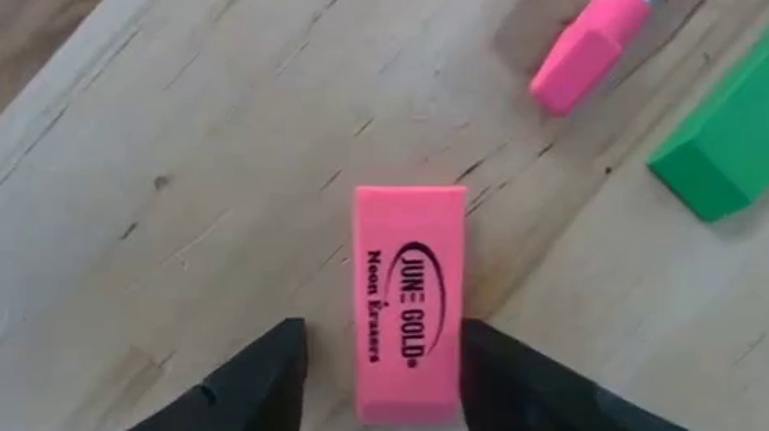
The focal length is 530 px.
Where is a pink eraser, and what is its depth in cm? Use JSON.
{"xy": [409, 302], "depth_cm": 9.8}
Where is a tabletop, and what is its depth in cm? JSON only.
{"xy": [93, 201], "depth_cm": 10.0}
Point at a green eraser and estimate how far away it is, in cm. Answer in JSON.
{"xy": [760, 112], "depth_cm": 9.9}
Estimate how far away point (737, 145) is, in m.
0.10
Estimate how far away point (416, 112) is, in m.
0.10
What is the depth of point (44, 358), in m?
0.10
